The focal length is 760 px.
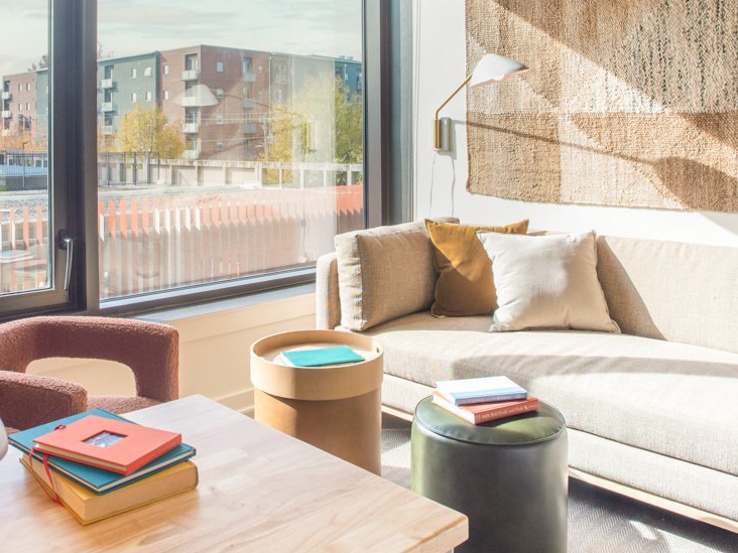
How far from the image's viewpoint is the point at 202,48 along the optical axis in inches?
127

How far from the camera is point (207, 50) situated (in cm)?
325

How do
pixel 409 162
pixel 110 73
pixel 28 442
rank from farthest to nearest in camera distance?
1. pixel 409 162
2. pixel 110 73
3. pixel 28 442

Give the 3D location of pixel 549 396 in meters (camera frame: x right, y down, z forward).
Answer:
(0.57, 0.38, 2.52)

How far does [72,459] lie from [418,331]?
1841 mm

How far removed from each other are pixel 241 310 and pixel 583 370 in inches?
56.8

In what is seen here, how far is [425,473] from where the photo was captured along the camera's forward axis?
6.69 feet

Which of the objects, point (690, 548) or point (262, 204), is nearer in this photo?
point (690, 548)

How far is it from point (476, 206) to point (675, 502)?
1.87 meters

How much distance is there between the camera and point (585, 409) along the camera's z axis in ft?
8.02

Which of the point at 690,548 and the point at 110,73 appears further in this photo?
the point at 110,73

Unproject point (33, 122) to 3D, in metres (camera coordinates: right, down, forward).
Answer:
(-1.23, -0.57, 2.67)

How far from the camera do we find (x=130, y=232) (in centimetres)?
304

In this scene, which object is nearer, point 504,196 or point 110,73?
point 110,73

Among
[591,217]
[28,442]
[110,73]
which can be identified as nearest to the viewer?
[28,442]

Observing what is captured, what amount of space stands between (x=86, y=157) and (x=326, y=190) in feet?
4.73

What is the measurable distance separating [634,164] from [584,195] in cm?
25

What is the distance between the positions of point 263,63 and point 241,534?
2.74 meters

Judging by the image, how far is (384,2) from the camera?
13.2 ft

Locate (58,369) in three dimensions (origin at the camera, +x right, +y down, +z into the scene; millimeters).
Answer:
(-1095, 326, 2617)

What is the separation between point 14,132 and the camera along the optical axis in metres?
2.61

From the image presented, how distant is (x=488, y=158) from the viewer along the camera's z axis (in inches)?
148

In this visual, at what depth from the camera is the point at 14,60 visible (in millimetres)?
2577
